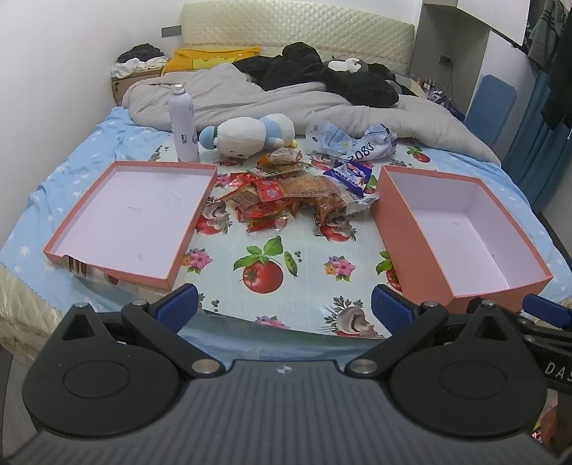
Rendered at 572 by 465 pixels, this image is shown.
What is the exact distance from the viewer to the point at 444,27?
1457mm

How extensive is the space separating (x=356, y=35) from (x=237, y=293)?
2.04 m

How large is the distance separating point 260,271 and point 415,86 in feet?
5.80

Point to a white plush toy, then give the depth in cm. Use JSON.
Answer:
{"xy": [250, 138], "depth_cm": 64.1}

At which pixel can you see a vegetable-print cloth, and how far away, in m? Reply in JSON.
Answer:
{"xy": [264, 272], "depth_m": 0.448}

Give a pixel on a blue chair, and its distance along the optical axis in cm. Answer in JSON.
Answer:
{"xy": [491, 103], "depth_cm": 132.5}

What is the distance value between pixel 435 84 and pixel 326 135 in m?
1.84

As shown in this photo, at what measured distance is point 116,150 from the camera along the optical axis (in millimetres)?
711

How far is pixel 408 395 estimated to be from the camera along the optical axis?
0.149ft

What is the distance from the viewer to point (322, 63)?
106.7cm

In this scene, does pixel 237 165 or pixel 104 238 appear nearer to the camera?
pixel 104 238

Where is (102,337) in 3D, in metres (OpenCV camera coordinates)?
(-0.056, 0.034, 0.061)

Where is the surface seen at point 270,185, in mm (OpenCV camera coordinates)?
(-33, -85, 578)

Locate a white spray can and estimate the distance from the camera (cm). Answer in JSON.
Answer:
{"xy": [183, 123], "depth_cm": 55.4}

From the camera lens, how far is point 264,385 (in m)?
0.05

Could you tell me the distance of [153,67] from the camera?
1.49 metres

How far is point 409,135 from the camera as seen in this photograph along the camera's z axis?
85.9cm

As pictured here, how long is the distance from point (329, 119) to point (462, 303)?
684mm

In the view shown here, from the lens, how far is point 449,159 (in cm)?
84.3

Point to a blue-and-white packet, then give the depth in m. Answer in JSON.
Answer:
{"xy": [350, 174], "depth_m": 0.649}

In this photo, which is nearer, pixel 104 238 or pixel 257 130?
pixel 104 238

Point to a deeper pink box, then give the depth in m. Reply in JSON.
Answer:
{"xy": [393, 207], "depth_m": 0.481}

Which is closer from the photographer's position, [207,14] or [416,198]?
[416,198]
